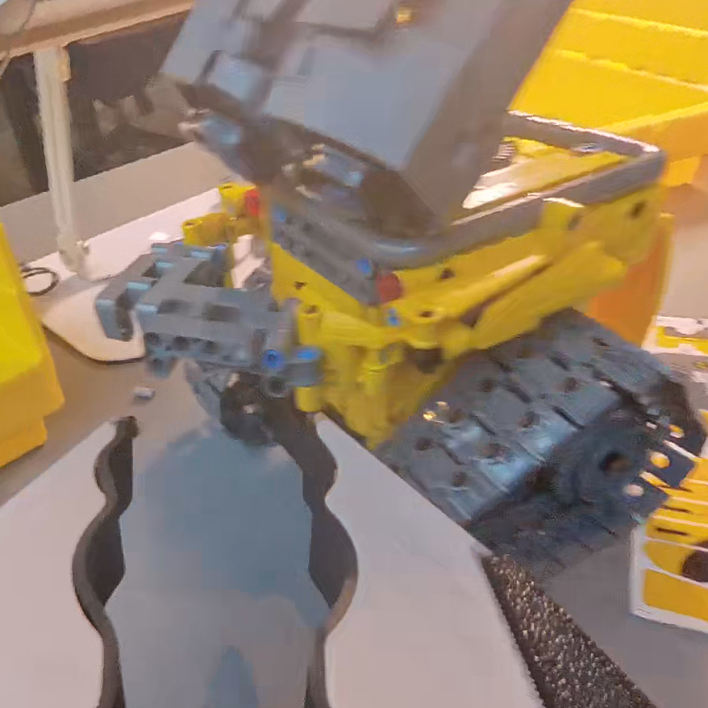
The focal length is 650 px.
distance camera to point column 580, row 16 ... 0.589 metres
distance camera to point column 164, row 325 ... 0.177 metres
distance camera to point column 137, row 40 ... 1.875 metres
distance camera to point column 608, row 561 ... 0.232 metres
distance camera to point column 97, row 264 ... 0.436 metres
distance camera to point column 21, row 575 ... 0.079 metres
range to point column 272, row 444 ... 0.283 metres
